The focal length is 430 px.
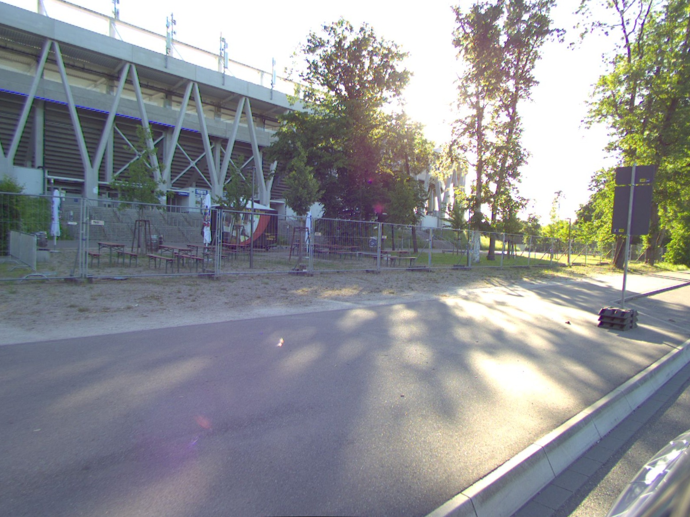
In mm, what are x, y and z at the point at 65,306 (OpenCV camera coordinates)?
(-4775, 782, 6989)

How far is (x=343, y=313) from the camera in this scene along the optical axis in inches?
312

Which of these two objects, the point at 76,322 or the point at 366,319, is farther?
the point at 366,319

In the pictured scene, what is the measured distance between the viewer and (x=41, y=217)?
35.9 m

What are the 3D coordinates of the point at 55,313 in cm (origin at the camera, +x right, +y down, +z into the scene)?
(-454, 83, 642)

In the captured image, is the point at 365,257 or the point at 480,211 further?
the point at 480,211

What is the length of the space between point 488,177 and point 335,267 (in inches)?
800

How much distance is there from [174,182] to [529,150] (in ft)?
196

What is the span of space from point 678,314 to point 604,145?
2654 cm

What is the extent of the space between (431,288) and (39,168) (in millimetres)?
55109

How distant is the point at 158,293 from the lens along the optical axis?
8749 millimetres

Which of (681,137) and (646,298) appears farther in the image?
(681,137)

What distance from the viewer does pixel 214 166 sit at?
66152 millimetres

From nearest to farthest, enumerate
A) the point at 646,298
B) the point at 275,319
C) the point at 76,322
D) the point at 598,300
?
the point at 76,322
the point at 275,319
the point at 598,300
the point at 646,298

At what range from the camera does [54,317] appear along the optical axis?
6.14 meters

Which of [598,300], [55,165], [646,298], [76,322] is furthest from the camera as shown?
[55,165]

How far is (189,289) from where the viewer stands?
32.2 feet

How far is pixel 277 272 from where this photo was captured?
1496cm

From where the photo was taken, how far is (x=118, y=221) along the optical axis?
43.2m

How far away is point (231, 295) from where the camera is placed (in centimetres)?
921

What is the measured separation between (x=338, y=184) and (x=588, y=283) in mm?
19212

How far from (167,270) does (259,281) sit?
11.3 feet

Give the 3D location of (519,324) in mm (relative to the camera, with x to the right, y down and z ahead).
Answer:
(3077, 1123, 7847)
